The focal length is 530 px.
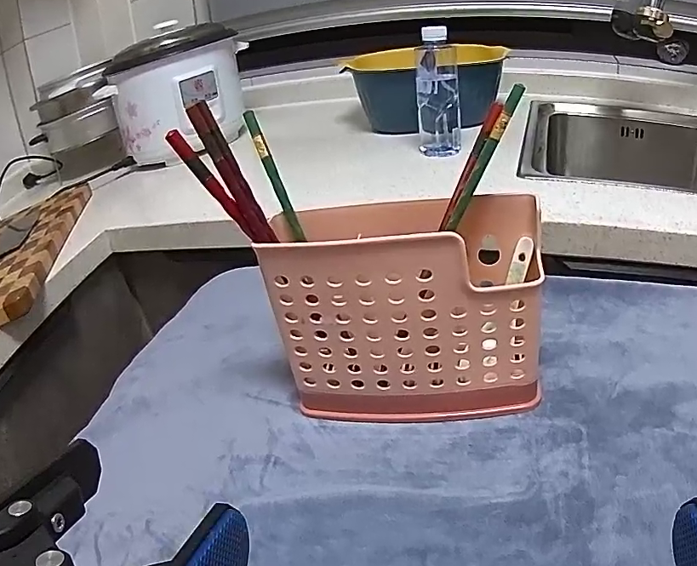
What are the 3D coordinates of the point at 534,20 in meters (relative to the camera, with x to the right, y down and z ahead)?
(0.355, -0.568, 0.964)

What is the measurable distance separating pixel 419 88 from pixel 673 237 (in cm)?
37.9

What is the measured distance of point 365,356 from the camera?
357 mm

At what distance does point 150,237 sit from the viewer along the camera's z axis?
0.696 metres

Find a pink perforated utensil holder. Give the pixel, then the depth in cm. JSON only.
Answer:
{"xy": [406, 327], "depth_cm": 33.8}

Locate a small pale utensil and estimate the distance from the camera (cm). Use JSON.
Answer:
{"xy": [519, 263], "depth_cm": 35.7}

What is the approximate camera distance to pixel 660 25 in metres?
0.593

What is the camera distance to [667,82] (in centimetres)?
84.4

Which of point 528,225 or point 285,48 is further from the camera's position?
point 285,48

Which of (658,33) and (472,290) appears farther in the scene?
(658,33)

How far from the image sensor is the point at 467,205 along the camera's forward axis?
32.6 cm

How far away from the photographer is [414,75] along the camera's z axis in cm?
72.6

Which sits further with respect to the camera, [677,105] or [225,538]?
[677,105]

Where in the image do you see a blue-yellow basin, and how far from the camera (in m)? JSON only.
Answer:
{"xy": [385, 98], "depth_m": 0.780}

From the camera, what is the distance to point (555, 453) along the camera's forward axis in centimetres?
31.7

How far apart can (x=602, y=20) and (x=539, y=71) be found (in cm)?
17.5

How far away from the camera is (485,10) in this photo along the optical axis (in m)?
0.947

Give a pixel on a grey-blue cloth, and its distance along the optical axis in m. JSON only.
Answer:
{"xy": [545, 514], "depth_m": 0.278}

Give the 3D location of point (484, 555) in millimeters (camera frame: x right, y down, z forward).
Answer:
(74, 156, 266)

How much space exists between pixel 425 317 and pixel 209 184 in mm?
161

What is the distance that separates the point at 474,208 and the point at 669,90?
79.8 cm
